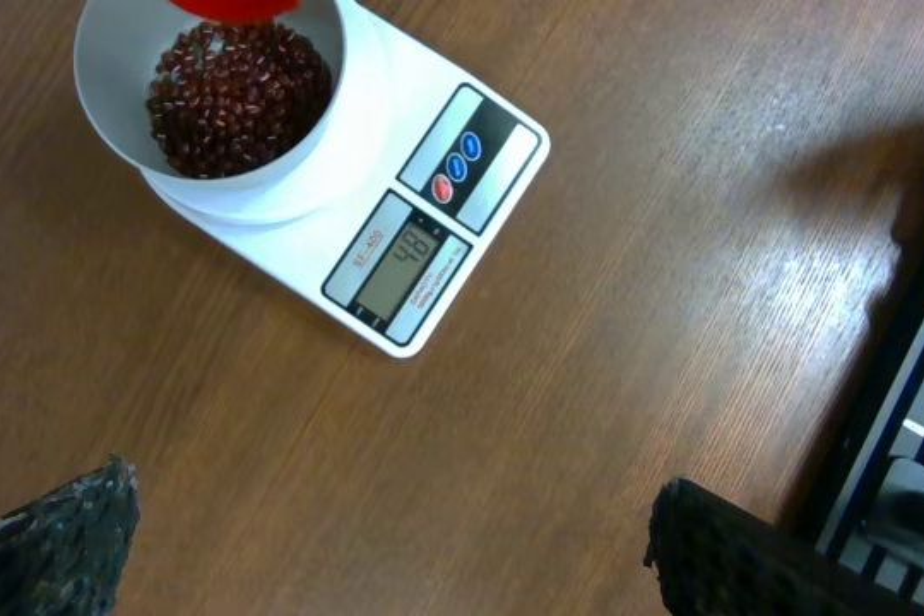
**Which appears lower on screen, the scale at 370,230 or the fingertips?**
the fingertips

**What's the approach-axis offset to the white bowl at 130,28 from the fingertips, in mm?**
226

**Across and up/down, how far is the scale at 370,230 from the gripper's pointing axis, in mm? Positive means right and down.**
(-17, 21)

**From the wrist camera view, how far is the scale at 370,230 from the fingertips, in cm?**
21.8

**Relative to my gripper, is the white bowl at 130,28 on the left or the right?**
left

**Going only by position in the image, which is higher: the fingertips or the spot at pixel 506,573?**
the fingertips

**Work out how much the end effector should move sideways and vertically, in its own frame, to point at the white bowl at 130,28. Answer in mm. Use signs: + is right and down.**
(-131, -77)

